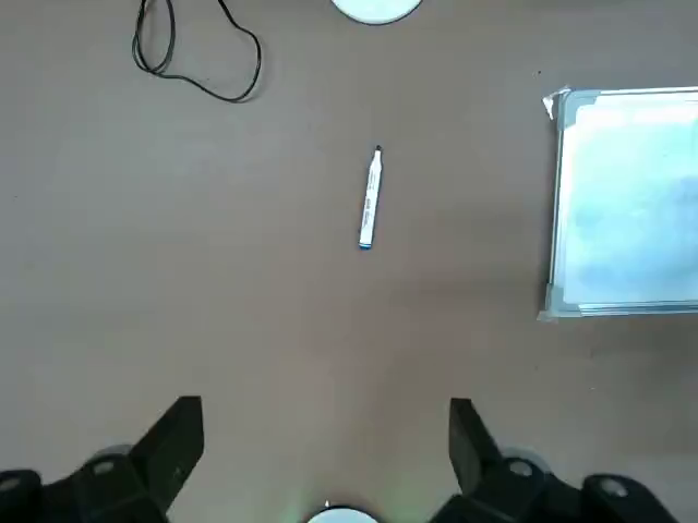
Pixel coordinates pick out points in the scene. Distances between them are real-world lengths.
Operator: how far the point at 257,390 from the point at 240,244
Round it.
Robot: 22 cm
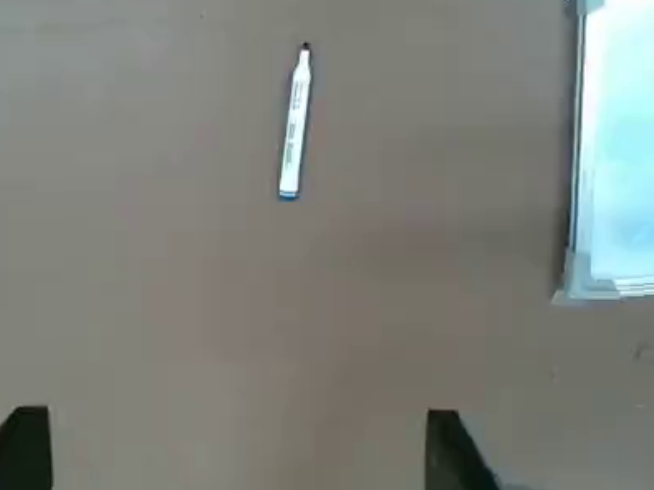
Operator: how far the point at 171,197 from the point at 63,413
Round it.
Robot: 24 cm
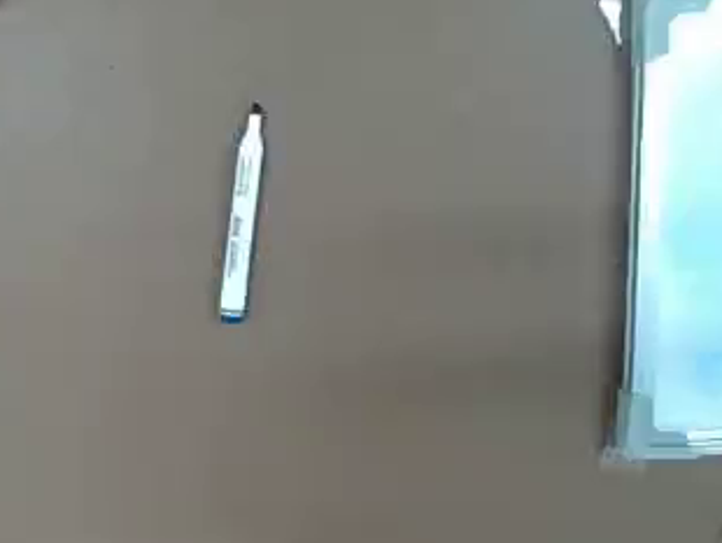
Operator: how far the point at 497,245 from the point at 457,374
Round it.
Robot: 9 cm
